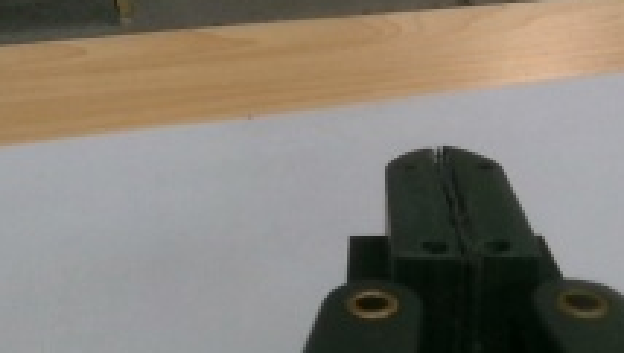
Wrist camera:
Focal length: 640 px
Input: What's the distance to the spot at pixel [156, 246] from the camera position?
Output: Approximately 22.9 cm.
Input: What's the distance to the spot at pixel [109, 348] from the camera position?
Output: Approximately 20.2 cm.
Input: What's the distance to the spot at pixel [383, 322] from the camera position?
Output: Approximately 6.9 cm.
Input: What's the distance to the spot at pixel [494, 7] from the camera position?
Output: Approximately 37.0 cm.
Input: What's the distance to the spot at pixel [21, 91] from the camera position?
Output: Approximately 31.2 cm.
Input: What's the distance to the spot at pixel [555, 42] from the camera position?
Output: Approximately 35.0 cm.
